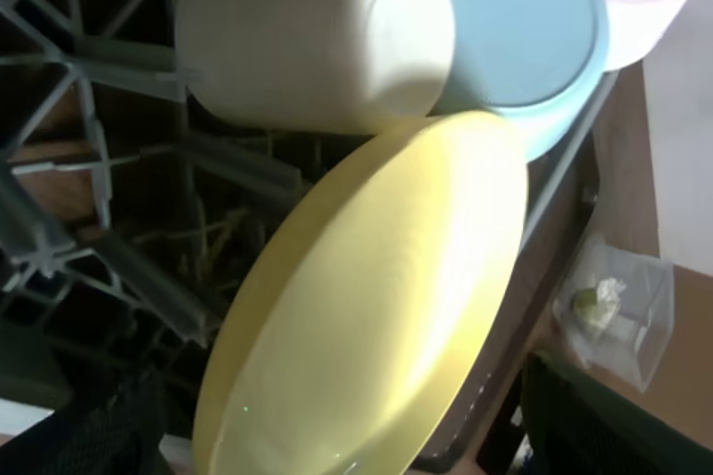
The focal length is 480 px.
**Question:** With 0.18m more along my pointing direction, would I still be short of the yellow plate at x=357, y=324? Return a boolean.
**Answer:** False

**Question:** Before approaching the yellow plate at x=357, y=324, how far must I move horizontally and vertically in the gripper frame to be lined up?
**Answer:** Right 0.009m and down 0.049m.

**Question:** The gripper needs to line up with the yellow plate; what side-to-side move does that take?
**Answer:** Right 0.009m.

